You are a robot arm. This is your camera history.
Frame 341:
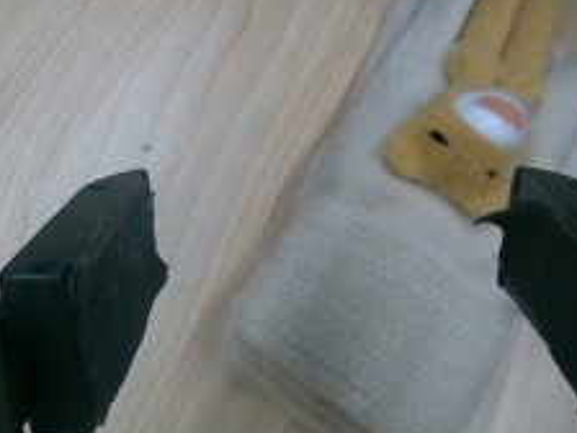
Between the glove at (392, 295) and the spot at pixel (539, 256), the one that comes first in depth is the spot at pixel (539, 256).
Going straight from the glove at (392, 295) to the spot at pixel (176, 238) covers 7.8 centimetres.
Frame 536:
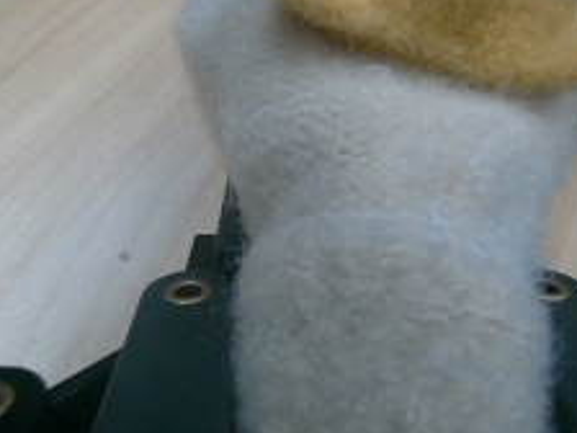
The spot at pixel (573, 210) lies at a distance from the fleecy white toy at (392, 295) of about 24.0 centimetres.
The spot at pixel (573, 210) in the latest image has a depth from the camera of 26.6 centimetres.
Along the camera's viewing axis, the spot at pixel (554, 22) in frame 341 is 23.4 centimetres out.
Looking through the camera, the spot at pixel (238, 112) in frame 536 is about 7.8 centimetres away.
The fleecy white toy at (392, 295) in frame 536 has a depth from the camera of 6.1 centimetres.
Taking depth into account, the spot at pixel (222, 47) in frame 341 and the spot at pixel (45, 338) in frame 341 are 18.3 centimetres apart.
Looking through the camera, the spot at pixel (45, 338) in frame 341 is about 7.2 centimetres away.
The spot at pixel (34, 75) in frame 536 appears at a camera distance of 25.2 centimetres.
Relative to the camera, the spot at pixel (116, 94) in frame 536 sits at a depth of 25.4 centimetres.
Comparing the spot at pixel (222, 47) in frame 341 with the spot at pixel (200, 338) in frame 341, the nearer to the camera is the spot at pixel (200, 338) in frame 341.
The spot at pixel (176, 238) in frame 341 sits 19.9 centimetres from the camera.
